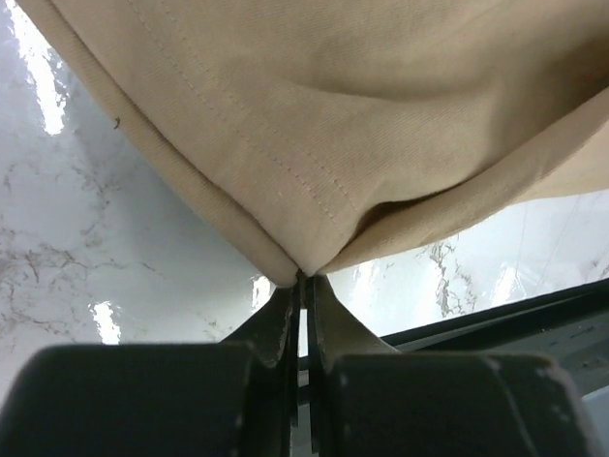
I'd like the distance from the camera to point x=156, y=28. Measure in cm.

9.6 cm

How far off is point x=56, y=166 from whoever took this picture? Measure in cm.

10.4 cm

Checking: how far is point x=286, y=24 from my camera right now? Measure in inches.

4.2 in

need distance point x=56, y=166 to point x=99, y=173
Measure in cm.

1.0 cm

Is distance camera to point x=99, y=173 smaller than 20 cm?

yes

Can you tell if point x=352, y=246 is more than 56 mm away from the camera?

yes

